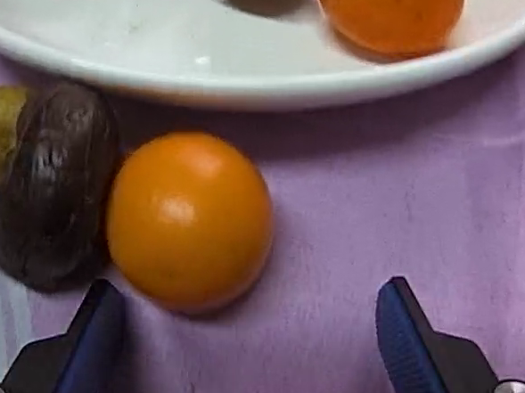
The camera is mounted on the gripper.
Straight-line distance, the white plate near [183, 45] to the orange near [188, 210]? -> Roughly 7.4 cm
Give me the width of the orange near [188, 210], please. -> Roughly 3.5 cm
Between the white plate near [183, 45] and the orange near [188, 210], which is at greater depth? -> The white plate
